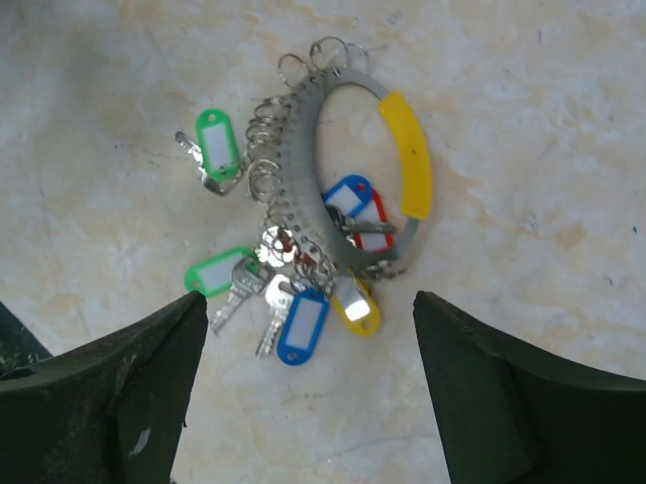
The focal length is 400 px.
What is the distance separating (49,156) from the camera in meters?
0.262

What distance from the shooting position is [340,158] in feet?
0.815

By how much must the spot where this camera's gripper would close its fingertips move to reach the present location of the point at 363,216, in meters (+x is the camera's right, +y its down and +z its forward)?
(0.029, -0.038, 0.095)

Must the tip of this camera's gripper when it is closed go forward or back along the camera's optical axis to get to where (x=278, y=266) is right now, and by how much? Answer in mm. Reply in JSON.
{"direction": "forward", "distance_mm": 97}

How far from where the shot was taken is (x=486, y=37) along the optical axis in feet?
0.810

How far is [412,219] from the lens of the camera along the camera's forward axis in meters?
0.241

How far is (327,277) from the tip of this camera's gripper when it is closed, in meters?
0.091

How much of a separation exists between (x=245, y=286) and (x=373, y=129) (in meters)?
0.127

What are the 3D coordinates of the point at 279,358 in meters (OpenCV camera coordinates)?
(-0.027, 0.070, 0.243)

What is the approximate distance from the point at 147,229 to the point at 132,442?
0.190 m

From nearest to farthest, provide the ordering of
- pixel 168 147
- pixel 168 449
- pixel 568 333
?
1. pixel 168 449
2. pixel 568 333
3. pixel 168 147

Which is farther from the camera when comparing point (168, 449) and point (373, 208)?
point (373, 208)

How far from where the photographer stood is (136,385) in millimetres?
88

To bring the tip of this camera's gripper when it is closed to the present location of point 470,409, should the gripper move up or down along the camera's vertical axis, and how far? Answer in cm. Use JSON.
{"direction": "down", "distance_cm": 2.0}

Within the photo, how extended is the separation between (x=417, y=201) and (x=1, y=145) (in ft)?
0.911

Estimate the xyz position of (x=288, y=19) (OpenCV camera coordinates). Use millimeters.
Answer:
(-23, -147, 256)

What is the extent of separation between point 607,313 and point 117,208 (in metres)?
0.311

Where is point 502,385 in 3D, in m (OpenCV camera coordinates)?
(0.036, 0.029, 0.080)

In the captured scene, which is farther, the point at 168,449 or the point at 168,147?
the point at 168,147

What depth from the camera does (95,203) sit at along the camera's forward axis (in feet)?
0.845

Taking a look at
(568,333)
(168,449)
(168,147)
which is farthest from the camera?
(168,147)

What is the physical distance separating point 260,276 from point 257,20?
0.168 metres

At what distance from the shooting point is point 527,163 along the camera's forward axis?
24.1 cm

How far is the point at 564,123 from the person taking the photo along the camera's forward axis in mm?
241

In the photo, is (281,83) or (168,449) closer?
(168,449)

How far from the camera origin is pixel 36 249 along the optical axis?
259 mm

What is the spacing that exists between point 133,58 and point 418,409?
29.0cm
